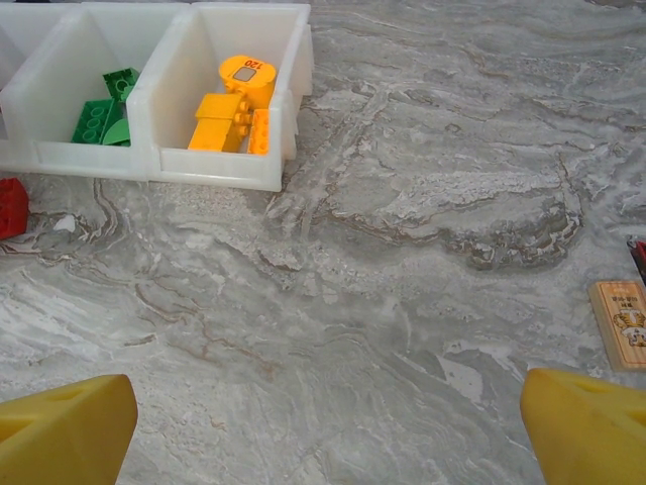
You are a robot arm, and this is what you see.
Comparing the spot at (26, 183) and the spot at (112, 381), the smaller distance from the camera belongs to the spot at (112, 381).
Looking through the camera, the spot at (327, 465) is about 25 cm away.
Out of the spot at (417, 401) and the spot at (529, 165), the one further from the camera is the spot at (529, 165).
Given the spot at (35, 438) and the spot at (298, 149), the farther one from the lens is the spot at (298, 149).
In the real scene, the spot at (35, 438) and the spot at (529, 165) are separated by 38 cm, point to point.
